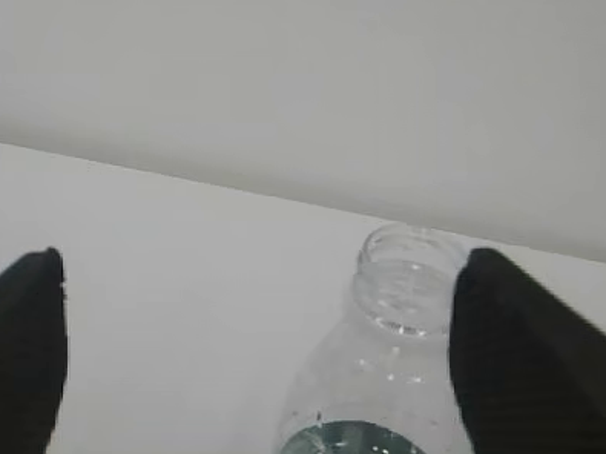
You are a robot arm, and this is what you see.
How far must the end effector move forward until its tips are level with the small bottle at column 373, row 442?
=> 1.8 inches
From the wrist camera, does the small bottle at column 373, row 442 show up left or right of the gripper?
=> right
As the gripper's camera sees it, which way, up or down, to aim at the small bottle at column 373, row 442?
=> down
